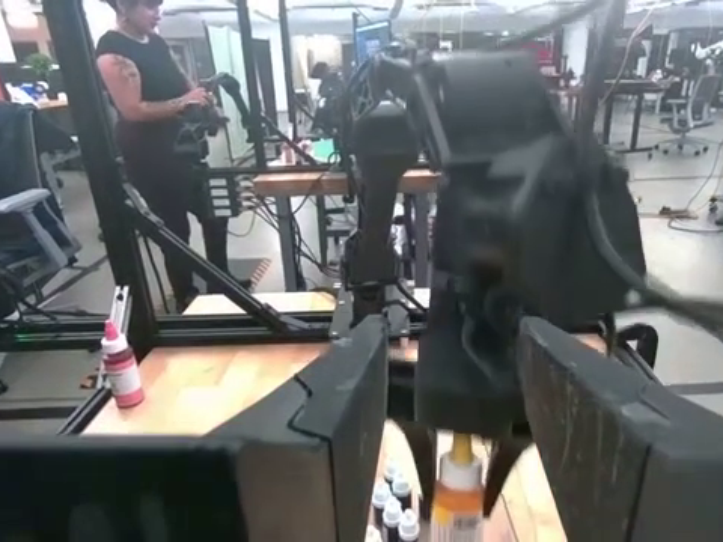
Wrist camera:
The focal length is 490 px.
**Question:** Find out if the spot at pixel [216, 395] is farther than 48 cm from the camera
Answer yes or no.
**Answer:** Yes

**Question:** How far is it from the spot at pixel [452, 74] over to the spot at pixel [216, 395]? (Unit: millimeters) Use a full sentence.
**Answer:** The spot at pixel [216, 395] lies at a distance from the spot at pixel [452, 74] of about 561 mm.

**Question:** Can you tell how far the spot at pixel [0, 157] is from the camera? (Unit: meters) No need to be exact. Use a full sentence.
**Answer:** In this image, the depth of the spot at pixel [0, 157] is roughly 2.20 m.

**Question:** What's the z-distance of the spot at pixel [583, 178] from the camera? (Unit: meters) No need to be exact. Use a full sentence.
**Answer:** The z-distance from the camera to the spot at pixel [583, 178] is 0.20 m.

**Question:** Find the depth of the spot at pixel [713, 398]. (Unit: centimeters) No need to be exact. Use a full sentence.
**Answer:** The spot at pixel [713, 398] appears at a camera distance of 190 cm.

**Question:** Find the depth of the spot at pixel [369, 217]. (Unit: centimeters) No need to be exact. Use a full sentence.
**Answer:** The distance from the camera to the spot at pixel [369, 217] is 63 cm.

